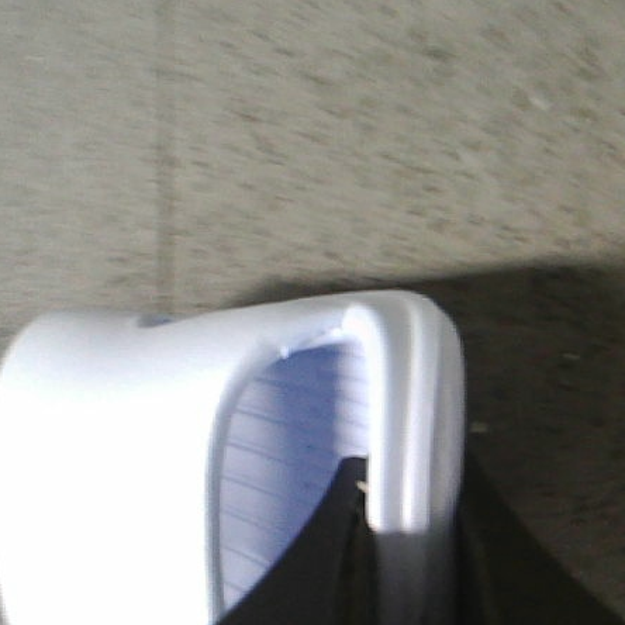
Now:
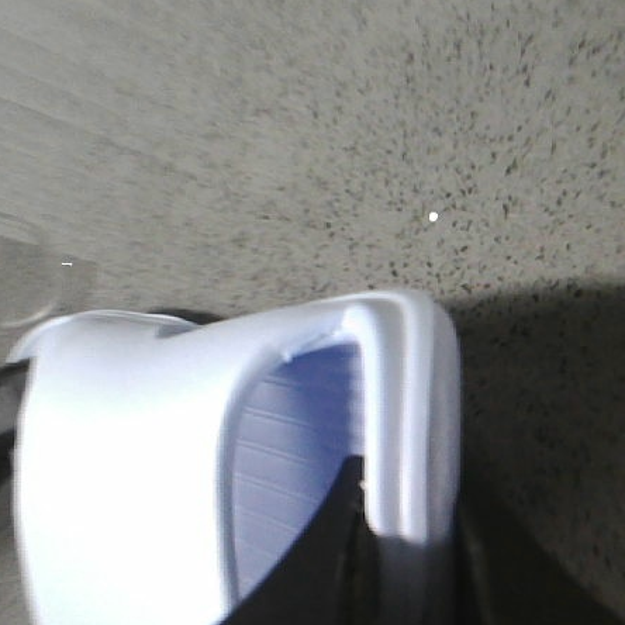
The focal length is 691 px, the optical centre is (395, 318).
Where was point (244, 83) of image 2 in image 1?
out of view
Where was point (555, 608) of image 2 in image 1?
on the gripper
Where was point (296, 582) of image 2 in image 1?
on the gripper
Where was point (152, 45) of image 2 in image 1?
out of view
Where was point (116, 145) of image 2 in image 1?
out of view
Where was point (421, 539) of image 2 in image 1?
moved
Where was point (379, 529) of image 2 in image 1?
moved
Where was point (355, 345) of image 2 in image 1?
moved
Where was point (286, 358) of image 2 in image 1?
moved
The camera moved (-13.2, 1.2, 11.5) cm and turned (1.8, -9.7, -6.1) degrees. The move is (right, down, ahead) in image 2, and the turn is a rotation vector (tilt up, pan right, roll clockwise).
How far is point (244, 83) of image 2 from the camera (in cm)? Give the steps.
Match in image 1: out of view, so can't triangulate
Estimated depth ≈ 33.4 cm
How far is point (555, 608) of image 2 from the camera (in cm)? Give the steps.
Match in image 1: it moves with the camera, so can't triangulate
Estimated depth ≈ 7.0 cm
